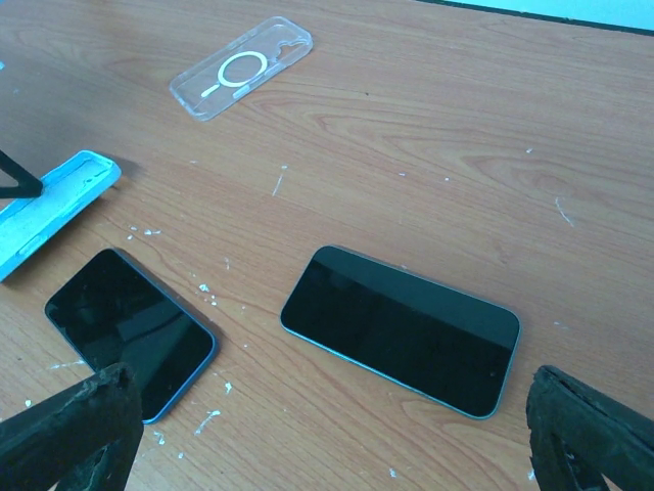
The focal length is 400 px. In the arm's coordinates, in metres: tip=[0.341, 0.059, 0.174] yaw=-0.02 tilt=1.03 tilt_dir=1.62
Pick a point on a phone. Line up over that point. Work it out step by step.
Phone: pixel (441, 342)
Where the gripper would land: (368, 442)
Error right in the picture ≈ 0.049 m
Error up in the picture ≈ 0.055 m
Picture right, in the arm's axes = (cos(yaw), sin(yaw)) = (cos(-0.02), sin(-0.02)) = (1.000, -0.020)
Picture up, in the arm's axes = (-sin(yaw), cos(yaw)) = (0.020, 1.000)
Move = error right * picture right + error up * picture up = 0.049 * (1.000, -0.020) + 0.055 * (0.020, 1.000) = (0.050, 0.054) m
Goal = tip + move = (0.341, 0.059) + (0.050, 0.054) = (0.391, 0.113) m
Distance to move = sqrt(0.050^2 + 0.054^2) = 0.074 m
Lined up before moving (within 0.02 m)? 0.074 >= 0.02, so no
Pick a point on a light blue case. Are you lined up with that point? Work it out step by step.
Light blue case: pixel (31, 220)
Where the gripper would land: (368, 442)
Error right in the picture ≈ -0.291 m
Error up in the picture ≈ 0.179 m
Picture right, in the arm's axes = (cos(yaw), sin(yaw)) = (cos(-0.02), sin(-0.02)) = (1.000, -0.020)
Picture up, in the arm's axes = (-sin(yaw), cos(yaw)) = (0.020, 1.000)
Move = error right * picture right + error up * picture up = -0.291 * (1.000, -0.020) + 0.179 * (0.020, 1.000) = (-0.287, 0.185) m
Goal = tip + move = (0.341, 0.059) + (-0.287, 0.185) = (0.054, 0.244) m
Distance to move = sqrt((-0.287)^2 + 0.185^2) = 0.341 m
Lined up (within 0.02 m)? 0.341 >= 0.02, so no
